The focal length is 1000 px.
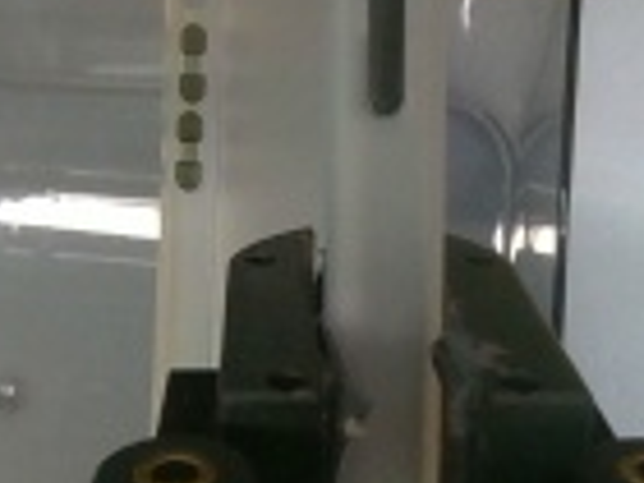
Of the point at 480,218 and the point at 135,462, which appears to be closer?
the point at 135,462

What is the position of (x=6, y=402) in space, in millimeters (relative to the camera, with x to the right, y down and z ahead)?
(-75, 38, 233)

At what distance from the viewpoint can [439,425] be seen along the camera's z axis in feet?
0.278

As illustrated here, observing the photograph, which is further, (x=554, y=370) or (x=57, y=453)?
(x=57, y=453)

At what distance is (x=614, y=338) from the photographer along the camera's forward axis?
22.3 centimetres

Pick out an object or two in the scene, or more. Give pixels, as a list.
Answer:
- phone (324,131)

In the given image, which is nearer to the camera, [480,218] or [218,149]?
[218,149]

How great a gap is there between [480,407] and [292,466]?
0.050 feet

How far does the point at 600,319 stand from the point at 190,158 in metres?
0.101

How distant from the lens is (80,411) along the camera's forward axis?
0.230 metres

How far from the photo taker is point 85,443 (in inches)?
8.97

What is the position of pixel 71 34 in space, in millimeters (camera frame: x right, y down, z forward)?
(-66, -54, 260)

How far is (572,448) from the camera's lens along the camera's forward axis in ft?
0.249

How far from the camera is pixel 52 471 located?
227 millimetres

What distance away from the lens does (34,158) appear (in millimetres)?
251

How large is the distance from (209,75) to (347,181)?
0.104m

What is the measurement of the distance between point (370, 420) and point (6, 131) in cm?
19.5

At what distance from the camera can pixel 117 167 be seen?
247mm
